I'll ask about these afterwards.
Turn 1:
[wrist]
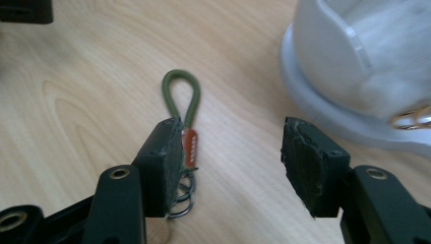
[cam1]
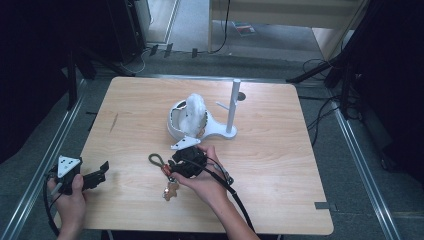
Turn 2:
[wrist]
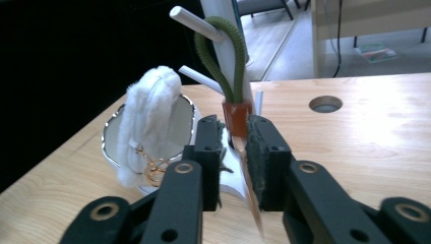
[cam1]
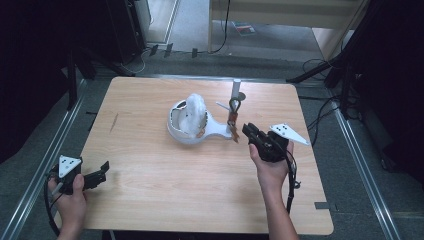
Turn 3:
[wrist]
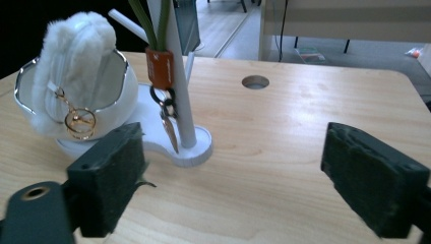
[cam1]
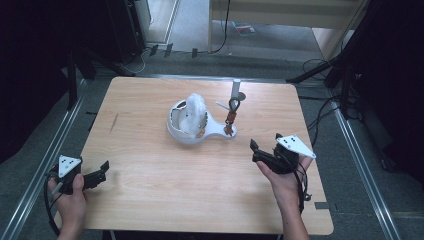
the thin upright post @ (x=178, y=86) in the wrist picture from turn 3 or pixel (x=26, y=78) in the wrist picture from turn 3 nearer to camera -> Between the thin upright post @ (x=178, y=86) in the wrist picture from turn 3 and pixel (x=26, y=78) in the wrist picture from turn 3, the one that comes first in depth is the thin upright post @ (x=178, y=86) in the wrist picture from turn 3.
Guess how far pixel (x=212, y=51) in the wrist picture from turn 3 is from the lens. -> Along the camera's viewing axis, pixel (x=212, y=51) in the wrist picture from turn 3 is 82.8 inches out.
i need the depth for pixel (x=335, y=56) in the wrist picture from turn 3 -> The distance between the lens and pixel (x=335, y=56) in the wrist picture from turn 3 is 72.6 inches.
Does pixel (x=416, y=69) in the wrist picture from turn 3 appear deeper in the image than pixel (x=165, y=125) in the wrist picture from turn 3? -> yep
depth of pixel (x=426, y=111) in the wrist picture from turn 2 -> Pixel (x=426, y=111) in the wrist picture from turn 2 has a depth from the camera of 11.4 inches.
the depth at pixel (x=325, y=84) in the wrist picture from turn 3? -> Pixel (x=325, y=84) in the wrist picture from turn 3 appears at a camera distance of 14.9 inches.
